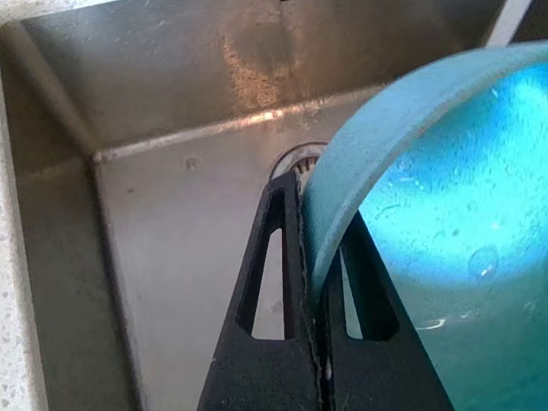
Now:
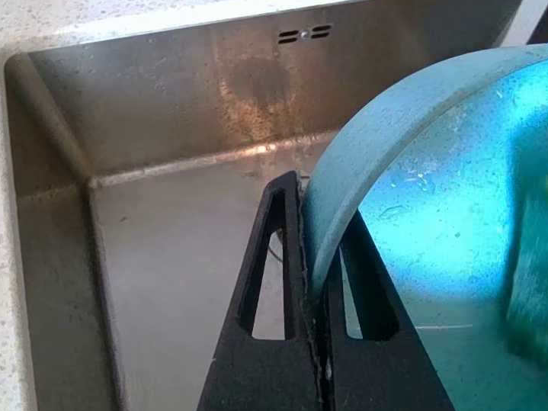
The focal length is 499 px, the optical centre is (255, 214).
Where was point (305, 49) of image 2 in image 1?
[309, 7]
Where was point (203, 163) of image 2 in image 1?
[209, 132]
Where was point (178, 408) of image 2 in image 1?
[192, 379]
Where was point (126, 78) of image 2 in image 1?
[124, 44]
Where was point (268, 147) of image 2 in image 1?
[275, 113]
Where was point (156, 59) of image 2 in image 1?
[154, 22]
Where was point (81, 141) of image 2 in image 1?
[83, 113]
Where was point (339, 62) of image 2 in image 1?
[345, 19]
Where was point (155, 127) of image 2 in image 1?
[157, 96]
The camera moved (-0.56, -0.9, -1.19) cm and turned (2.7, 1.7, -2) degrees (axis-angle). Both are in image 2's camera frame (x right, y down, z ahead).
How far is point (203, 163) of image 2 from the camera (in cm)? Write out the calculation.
Match in image 1: (209, 132)
Lens distortion: small
Without the rotation = (209, 132) rotated by (-2.7, -1.7, 2) degrees = (197, 154)
Disparity in y = 154 - 163 = -9 px, too small to triangulate
Estimated depth: about 57.6 cm
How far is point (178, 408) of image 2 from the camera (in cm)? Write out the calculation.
Match in image 1: (192, 379)
Lens distortion: small
Without the rotation = (192, 379) rotated by (-2.7, -1.7, 2) degrees = (169, 404)
Disparity in x = 169 - 178 = -9 px, too small to triangulate
Estimated depth: about 48.3 cm
